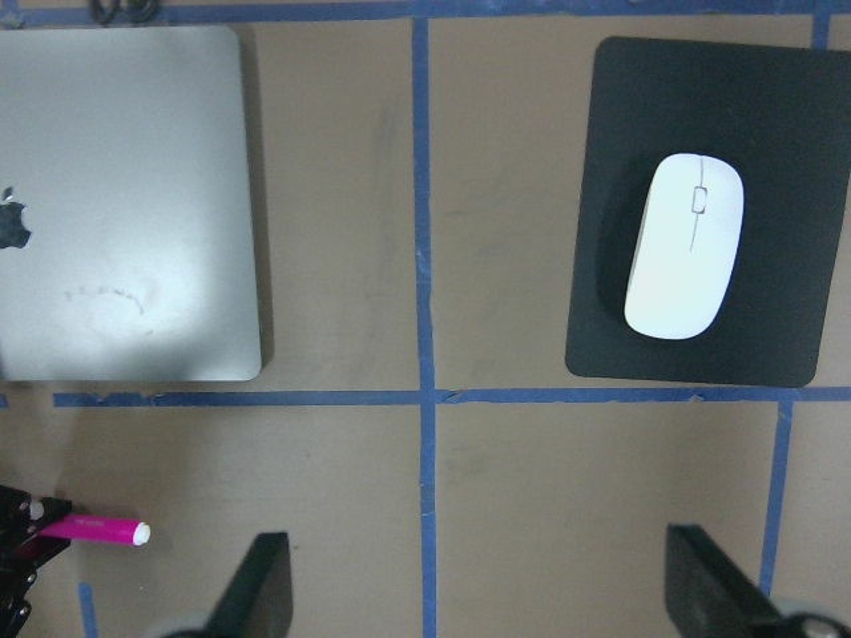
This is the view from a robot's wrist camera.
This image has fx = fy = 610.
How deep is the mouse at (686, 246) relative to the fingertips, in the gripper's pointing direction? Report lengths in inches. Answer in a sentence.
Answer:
Measured along the approach axis, the fingertips are short of the mouse at (686, 246) by 8.3 inches.
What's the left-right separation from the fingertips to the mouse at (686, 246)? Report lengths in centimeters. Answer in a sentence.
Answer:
I need to move sideways to line up with the mouse at (686, 246), and the move is 14.0 centimeters right.
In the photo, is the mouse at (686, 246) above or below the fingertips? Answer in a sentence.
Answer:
The mouse at (686, 246) appears above the fingertips in the photo.
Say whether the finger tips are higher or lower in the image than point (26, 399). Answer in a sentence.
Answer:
In the image, the finger tips appear lower than point (26, 399).
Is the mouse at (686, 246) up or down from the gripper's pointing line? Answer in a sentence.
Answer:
In the tool frame, pointing straight at the mouse at (686, 246) requires the gripper to move up.
